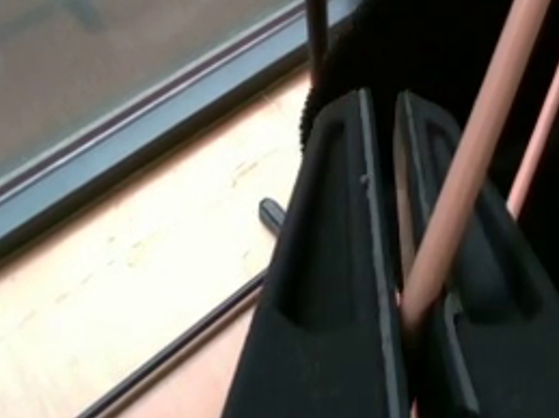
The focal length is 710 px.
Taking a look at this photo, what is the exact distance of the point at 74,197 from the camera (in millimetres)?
1360

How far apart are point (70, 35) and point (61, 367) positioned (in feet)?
1.827

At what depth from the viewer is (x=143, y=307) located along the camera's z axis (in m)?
1.271

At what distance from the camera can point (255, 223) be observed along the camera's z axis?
1338mm

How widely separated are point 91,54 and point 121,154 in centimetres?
21.4

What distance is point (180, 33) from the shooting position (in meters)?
1.348

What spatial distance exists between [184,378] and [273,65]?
66.0 cm

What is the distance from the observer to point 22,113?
1.248m

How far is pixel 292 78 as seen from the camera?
1522mm

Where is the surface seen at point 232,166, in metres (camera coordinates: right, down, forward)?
(-0.091, -0.087, 1.411)

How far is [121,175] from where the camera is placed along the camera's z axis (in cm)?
140.1

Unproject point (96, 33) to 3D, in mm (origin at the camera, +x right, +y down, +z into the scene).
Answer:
(-313, -305, 1214)

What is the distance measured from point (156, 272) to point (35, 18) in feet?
1.593

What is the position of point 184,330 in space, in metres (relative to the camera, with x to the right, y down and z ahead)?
(-0.159, 0.206, 1.240)

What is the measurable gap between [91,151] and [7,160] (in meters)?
0.152

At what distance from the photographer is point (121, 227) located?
1363mm

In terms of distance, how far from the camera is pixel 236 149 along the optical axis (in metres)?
1.434

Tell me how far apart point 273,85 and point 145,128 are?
29.4cm
